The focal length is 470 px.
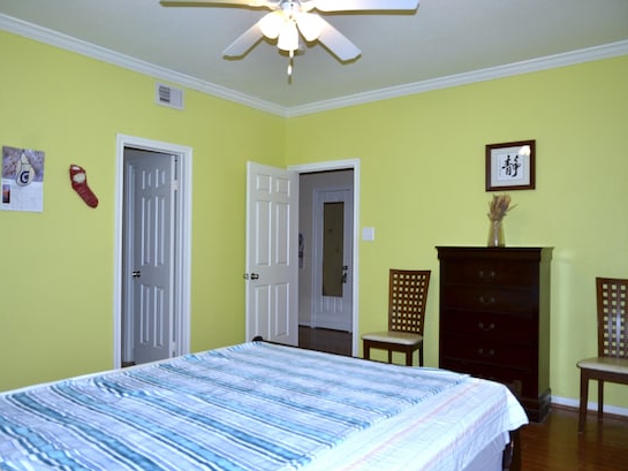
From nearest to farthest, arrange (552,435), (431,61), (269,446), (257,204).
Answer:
(269,446) < (552,435) < (431,61) < (257,204)

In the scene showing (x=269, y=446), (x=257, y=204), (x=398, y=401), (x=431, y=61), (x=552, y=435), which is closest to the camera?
(x=269, y=446)

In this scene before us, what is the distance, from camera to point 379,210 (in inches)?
178

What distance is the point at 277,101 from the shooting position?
4846mm

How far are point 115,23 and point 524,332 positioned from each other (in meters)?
3.47

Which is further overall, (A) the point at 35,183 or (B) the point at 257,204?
(B) the point at 257,204

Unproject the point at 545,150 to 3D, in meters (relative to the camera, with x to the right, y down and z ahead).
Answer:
(1.80, -0.66, 3.68)

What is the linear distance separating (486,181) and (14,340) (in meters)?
3.67

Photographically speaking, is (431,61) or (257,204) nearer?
(431,61)

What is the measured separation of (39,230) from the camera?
3.18 meters

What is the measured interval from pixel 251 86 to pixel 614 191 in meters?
3.09

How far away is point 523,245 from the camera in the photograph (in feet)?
12.4

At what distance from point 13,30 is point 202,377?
2661 millimetres

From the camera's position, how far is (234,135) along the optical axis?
4.58 meters

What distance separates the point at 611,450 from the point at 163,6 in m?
3.78

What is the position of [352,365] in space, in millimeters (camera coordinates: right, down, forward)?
(177, 608, 2202)

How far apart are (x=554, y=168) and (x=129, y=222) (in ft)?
12.6

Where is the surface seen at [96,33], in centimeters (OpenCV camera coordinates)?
(-151, -140, 323)

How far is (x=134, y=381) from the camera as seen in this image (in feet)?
6.15

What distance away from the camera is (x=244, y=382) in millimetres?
1867

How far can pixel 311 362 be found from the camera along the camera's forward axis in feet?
7.31

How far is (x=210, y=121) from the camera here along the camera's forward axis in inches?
171

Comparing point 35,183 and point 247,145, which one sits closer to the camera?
point 35,183
